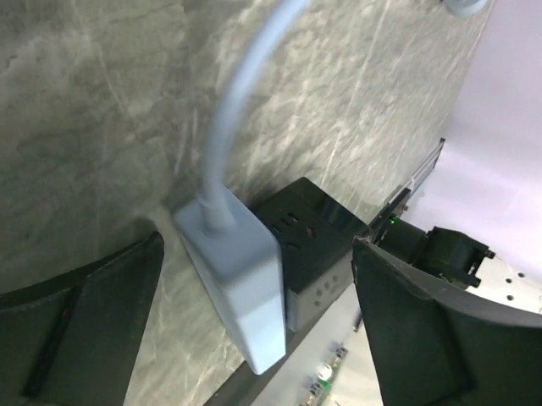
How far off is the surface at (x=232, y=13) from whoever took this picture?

0.132 m

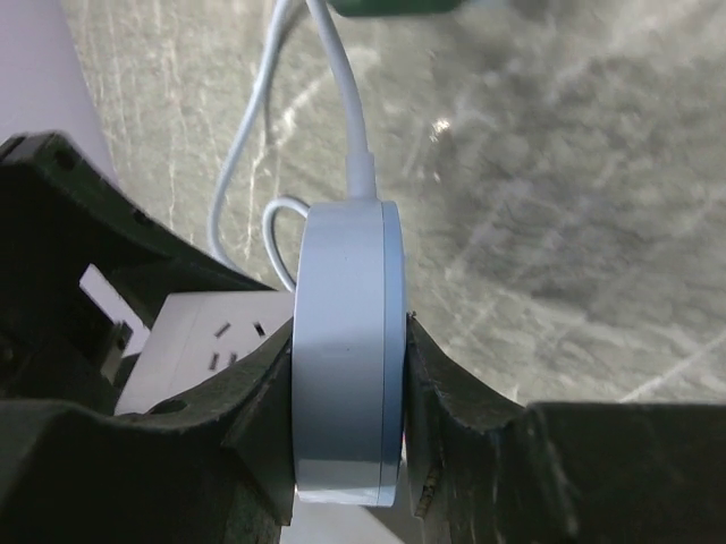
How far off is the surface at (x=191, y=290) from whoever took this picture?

0.182 m

